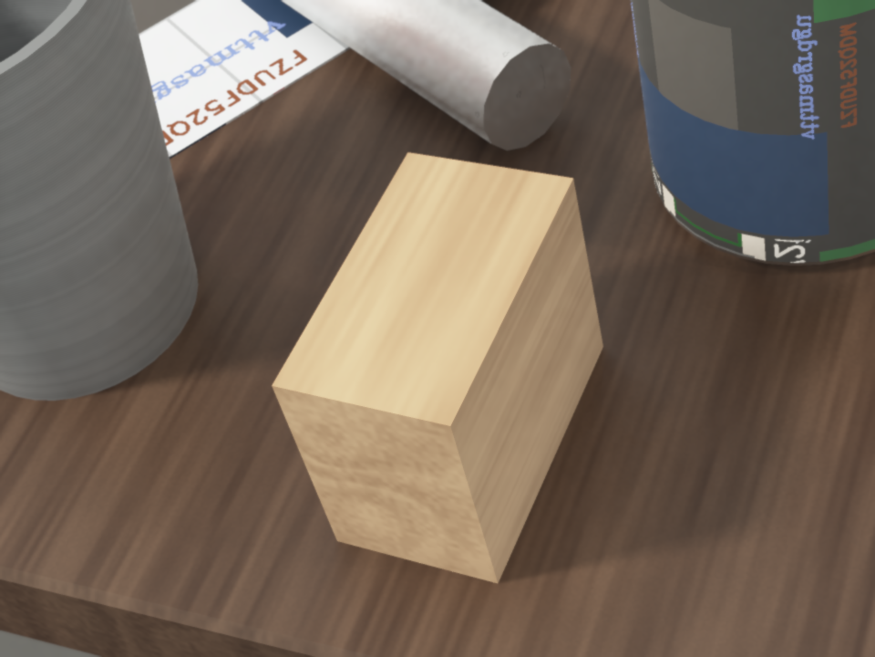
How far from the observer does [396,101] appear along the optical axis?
408mm

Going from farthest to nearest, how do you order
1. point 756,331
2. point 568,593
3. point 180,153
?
1. point 180,153
2. point 756,331
3. point 568,593

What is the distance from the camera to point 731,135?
0.320 metres

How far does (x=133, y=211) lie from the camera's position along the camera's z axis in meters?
0.335

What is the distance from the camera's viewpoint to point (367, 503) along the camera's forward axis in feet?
1.005

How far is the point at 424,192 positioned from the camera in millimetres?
312

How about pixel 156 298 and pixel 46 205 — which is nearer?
pixel 46 205

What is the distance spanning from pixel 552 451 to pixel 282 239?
9.4 cm

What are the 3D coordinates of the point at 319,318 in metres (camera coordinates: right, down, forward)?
(-0.021, -0.002, 0.296)

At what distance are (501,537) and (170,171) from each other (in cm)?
11.2

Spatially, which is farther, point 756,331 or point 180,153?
point 180,153

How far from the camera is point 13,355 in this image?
348 mm

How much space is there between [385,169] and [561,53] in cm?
5.0

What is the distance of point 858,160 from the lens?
320mm

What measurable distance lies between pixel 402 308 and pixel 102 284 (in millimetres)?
78

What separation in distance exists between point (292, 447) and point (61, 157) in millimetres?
77

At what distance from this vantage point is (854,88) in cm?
30.6

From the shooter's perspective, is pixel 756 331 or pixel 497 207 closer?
pixel 497 207

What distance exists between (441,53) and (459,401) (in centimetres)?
12.7

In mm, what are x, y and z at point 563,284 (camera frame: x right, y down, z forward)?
(24, -8, 313)

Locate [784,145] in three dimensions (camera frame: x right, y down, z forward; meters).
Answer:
(0.067, -0.035, 0.317)

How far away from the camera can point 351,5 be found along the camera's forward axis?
0.400 metres

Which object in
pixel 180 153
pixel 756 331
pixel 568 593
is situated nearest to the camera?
pixel 568 593
